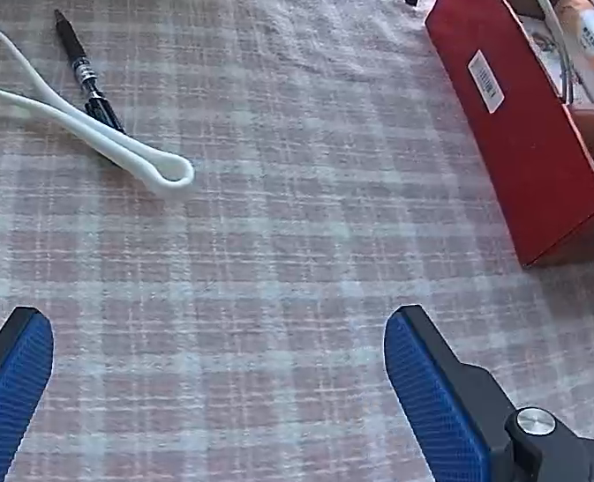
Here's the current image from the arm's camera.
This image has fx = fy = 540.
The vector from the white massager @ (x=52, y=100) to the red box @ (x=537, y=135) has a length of 317 mm.
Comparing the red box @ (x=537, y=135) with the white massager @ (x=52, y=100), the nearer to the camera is the white massager.
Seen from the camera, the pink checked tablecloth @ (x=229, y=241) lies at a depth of 303 mm.
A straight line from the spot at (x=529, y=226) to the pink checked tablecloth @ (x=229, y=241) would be 207 mm long.
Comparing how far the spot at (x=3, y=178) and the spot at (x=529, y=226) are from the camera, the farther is the spot at (x=529, y=226).
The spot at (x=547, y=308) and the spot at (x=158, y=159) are 280 mm apart.
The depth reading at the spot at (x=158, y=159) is 289 mm.
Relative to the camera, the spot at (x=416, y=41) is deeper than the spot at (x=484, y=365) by 126 mm.
